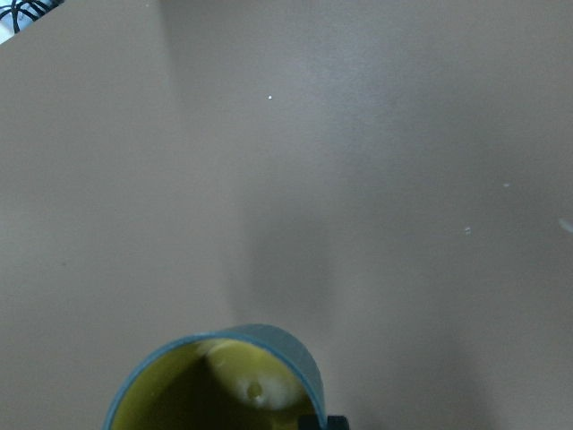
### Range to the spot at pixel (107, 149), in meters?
0.48 meters.

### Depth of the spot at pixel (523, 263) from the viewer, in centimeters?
31 centimeters.

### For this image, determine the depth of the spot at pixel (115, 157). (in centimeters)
47 centimeters.

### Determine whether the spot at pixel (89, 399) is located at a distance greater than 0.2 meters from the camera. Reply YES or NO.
YES.

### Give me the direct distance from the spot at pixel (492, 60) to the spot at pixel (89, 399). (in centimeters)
50 centimeters.

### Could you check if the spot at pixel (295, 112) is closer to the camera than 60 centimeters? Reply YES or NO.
YES.

